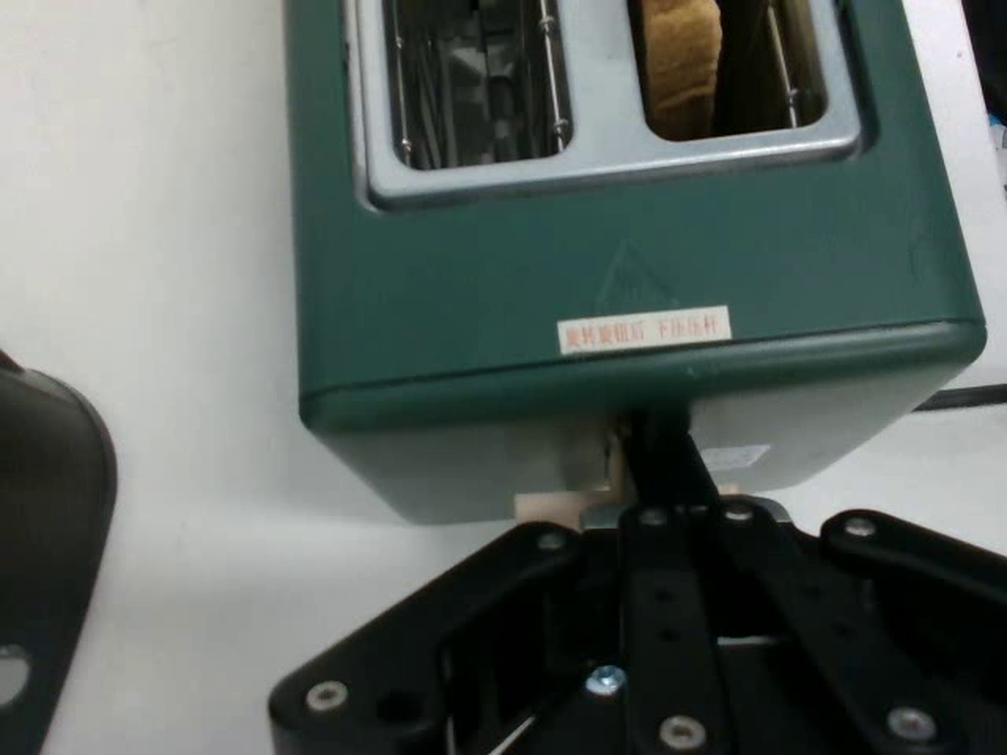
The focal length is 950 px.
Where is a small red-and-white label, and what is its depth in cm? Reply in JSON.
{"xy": [645, 332], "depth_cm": 15.6}
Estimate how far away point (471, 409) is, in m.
0.158
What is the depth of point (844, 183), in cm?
16.1
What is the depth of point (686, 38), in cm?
17.5
